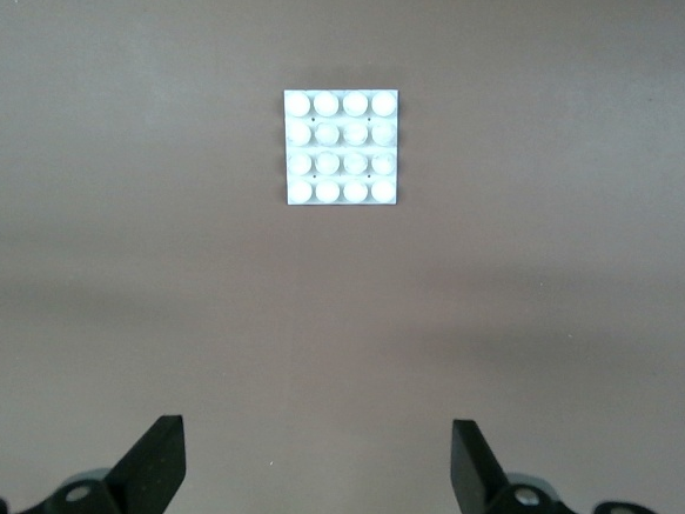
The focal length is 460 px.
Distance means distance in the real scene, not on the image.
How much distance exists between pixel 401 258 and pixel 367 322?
0.092 metres

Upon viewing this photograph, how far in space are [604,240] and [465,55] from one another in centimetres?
27.5

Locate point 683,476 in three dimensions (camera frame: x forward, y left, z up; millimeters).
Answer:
(600, -464, -300)

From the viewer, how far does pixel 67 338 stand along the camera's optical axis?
1.915 feet

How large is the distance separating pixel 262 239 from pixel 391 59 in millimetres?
255

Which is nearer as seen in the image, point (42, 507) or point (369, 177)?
point (42, 507)

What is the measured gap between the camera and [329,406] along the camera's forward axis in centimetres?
59.4

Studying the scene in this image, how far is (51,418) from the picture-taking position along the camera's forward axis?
60.7cm

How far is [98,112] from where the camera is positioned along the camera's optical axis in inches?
20.78

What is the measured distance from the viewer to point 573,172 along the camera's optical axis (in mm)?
527

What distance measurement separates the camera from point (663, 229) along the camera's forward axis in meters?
0.538

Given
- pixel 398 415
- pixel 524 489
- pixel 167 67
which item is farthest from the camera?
pixel 398 415

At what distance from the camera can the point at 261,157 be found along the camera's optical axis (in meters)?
0.534

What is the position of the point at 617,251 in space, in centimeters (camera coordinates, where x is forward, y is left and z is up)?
(54.4, -33.6, 0.7)

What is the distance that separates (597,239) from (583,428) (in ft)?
0.836

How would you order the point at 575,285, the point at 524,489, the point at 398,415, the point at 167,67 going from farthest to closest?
the point at 398,415 → the point at 575,285 → the point at 167,67 → the point at 524,489

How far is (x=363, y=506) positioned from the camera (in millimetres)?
623

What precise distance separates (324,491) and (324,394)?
0.479ft

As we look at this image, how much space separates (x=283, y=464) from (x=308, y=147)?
0.418 m

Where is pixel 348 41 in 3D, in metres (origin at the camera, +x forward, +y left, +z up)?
(0.507, -0.007, 0.239)

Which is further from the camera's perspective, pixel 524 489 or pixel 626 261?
pixel 626 261

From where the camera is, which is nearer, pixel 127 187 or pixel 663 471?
pixel 127 187

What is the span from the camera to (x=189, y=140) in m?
0.532
